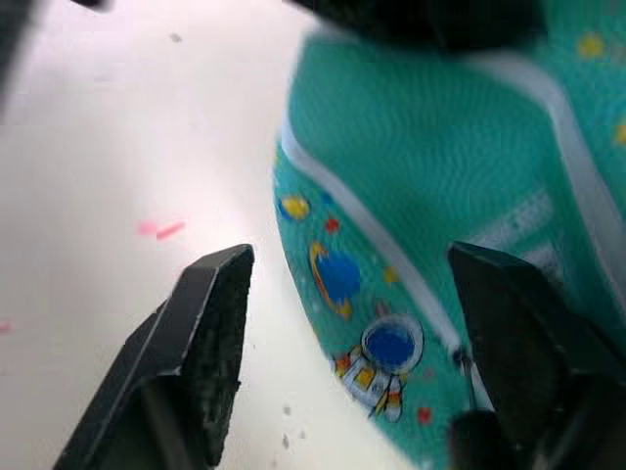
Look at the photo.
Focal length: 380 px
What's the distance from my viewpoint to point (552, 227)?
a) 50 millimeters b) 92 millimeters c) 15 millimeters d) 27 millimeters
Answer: b)
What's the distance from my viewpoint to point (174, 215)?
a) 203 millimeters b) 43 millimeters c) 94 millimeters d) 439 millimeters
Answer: a)
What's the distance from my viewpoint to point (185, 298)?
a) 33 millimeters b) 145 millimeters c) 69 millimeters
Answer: c)
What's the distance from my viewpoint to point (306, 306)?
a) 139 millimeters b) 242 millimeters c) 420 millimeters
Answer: a)
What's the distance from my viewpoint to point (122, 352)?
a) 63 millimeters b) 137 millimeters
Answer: a)
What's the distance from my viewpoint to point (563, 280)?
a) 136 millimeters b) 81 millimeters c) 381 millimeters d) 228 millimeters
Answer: b)
